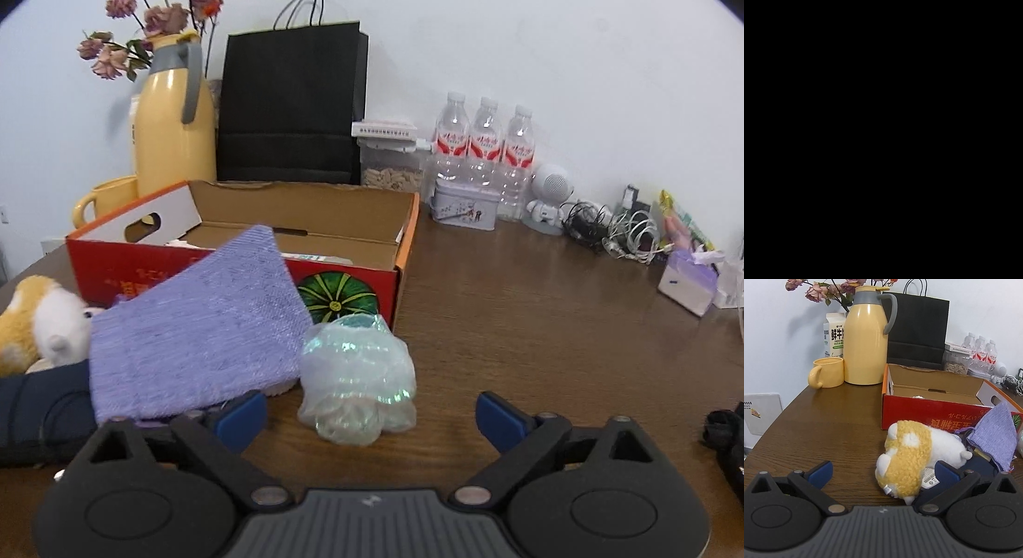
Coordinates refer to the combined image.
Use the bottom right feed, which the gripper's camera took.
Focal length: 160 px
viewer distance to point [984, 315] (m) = 0.54
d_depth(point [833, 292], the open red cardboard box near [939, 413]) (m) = 0.16
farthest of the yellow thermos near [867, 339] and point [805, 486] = yellow thermos near [867, 339]
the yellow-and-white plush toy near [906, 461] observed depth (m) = 0.17
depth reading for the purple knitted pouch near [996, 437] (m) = 0.22
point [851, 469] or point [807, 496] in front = point [807, 496]
